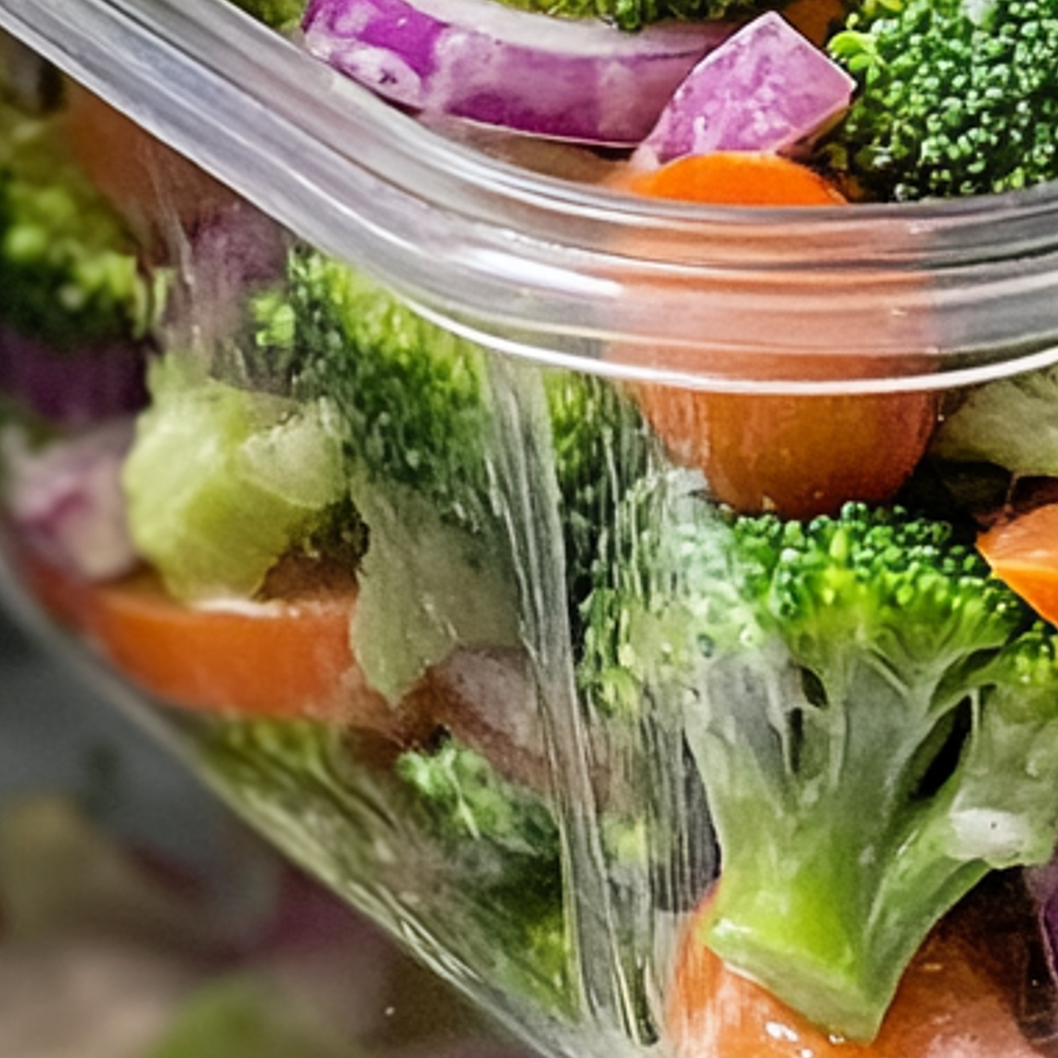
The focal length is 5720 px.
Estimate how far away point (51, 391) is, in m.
0.606
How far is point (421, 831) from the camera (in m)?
0.562
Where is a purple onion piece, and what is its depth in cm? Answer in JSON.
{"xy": [491, 54], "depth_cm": 53.6}
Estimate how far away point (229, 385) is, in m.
0.564
